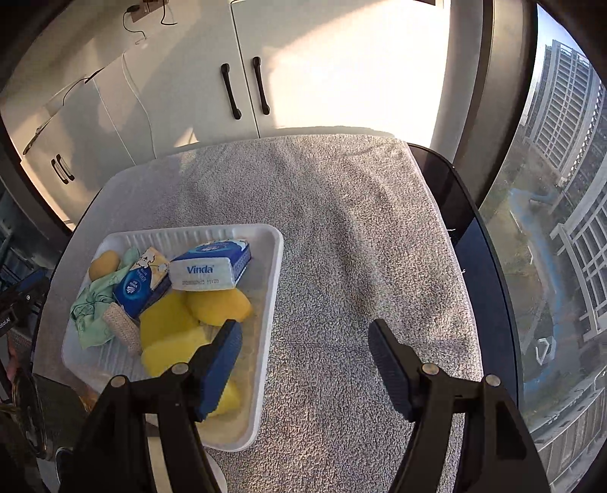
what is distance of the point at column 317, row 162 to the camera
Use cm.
approx. 31 cm
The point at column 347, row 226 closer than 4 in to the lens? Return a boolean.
false
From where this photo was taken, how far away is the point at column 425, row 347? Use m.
approx. 0.17 m
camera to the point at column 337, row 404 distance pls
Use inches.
approx. 6 in
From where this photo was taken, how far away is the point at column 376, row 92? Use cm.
approx. 35 cm
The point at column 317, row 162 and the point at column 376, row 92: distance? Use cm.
approx. 23 cm
